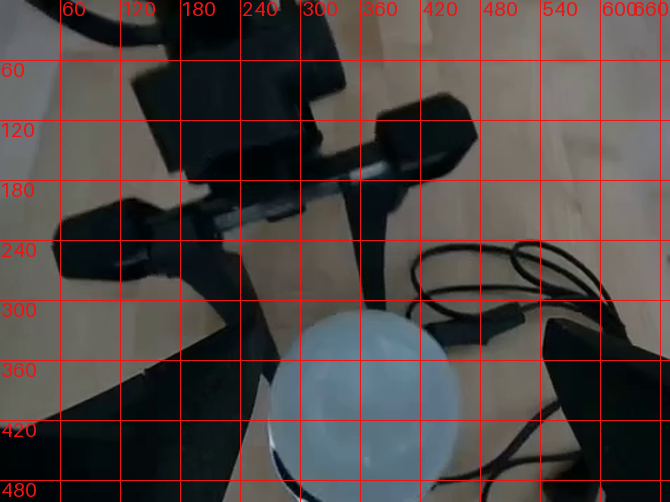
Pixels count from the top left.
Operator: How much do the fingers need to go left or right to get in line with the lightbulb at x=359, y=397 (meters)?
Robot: 0.011 meters to the left
